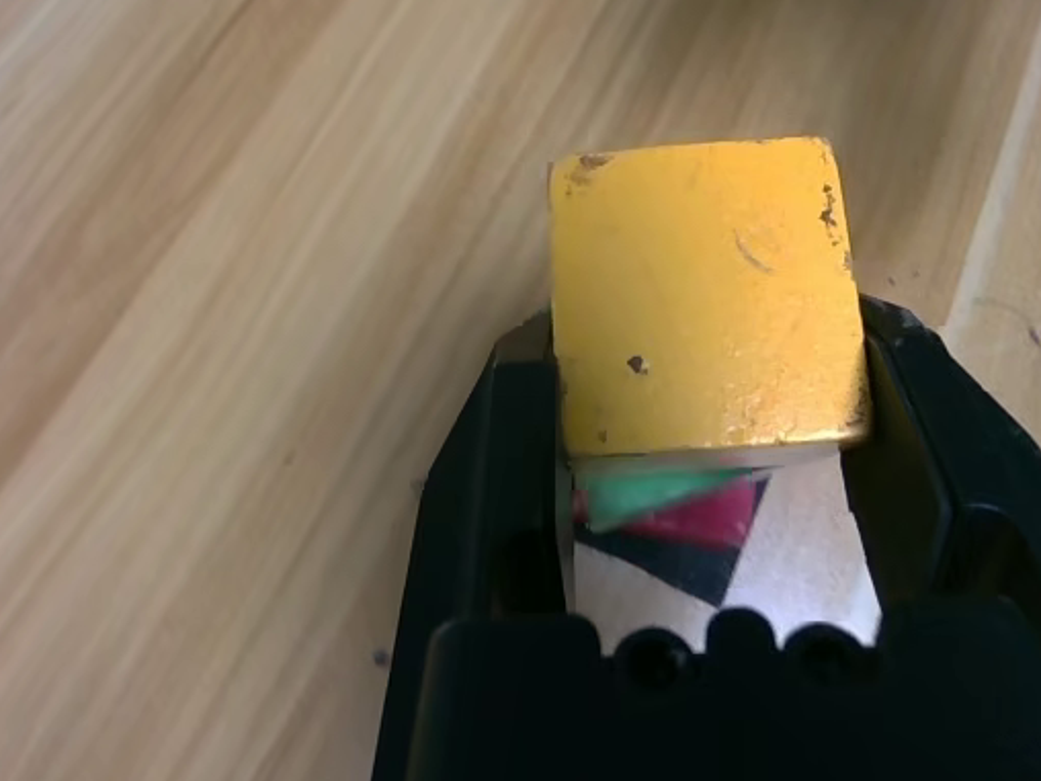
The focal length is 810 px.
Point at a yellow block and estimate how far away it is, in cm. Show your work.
Position in the image: (703, 292)
Edges: (554, 318), (856, 295)
Size in pixels = √((856 - 554)² + (318 - 295)²) = 303 px
True size ≈ 3.8 cm
Distance = focal length × true size / size in pixels = 810 × 3.8 / 303 = 10.2 cm
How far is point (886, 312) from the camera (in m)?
0.105
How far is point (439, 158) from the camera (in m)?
0.251
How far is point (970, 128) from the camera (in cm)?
25.8
